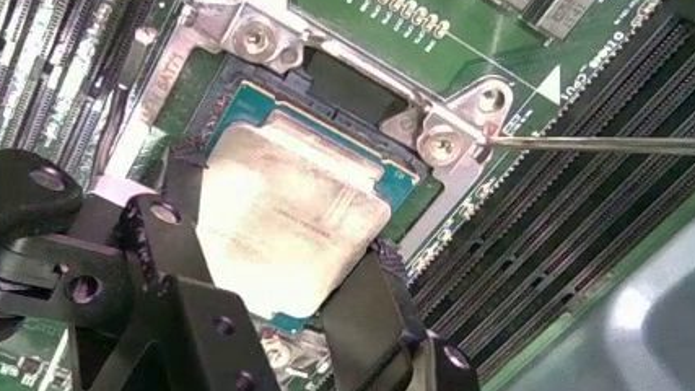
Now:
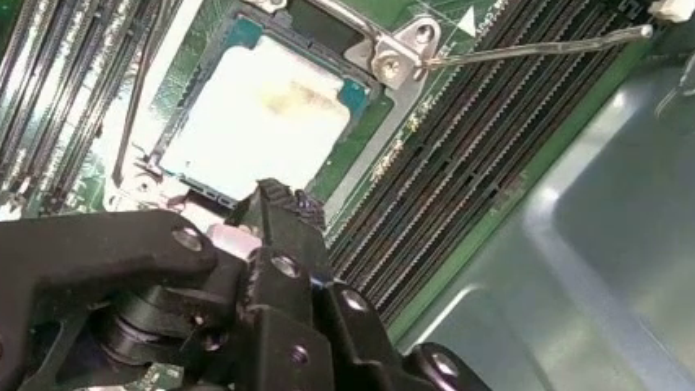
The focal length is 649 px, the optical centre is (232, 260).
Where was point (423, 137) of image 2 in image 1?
[481, 231]
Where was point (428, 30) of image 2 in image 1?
[496, 95]
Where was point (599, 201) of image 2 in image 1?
out of view
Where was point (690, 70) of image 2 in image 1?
out of view
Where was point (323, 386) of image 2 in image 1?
on the gripper
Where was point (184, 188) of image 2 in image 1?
hidden
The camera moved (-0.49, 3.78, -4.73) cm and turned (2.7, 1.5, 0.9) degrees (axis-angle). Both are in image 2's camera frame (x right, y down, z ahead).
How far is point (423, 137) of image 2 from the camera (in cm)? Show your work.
In image 1: (481, 231)
Lens distortion: small
With the camera's turn undone = (481, 231) rotated by (-2.7, -1.5, -0.9) degrees = (461, 258)
Disparity in y = 258 − 137 = 121 px
Pixels from centre = 258 − 260 = -2 px
Depth = (focal length × move down − pixels from centre × move ahead) / disparity = (649 × 3.78 − (-2) × (-4.73)) / 121 = (2453.22 − 9.46) / 121 = 2443.76 / 121 = 20.2 cm
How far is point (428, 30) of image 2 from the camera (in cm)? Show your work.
In image 1: (496, 95)
Lens distortion: small
With the camera's turn undone = (496, 95) rotated by (-2.7, -1.5, -0.9) degrees = (471, 125)
Disparity in y = 125 − 30 = 95 px
Pixels from centre = 125 − 260 = -135 px
Depth = (focal length × move down − pixels from centre × move ahead) / disparity = (649 × 3.78 − (-135) × (-4.73)) / 95 = (2453.22 − 638.55) / 95 = 1814.67 / 95 = 19.1 cm
